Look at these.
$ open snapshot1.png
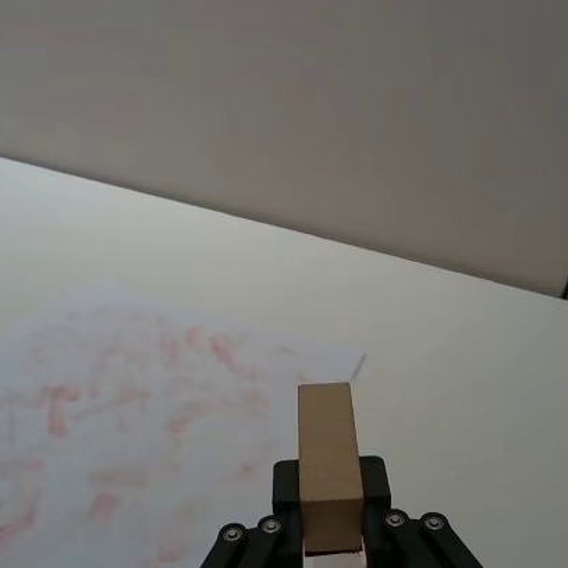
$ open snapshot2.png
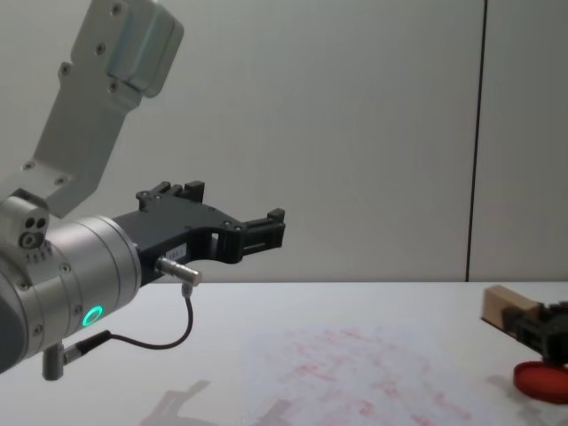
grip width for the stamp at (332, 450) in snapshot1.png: 17 mm
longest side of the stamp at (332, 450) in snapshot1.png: 50 mm
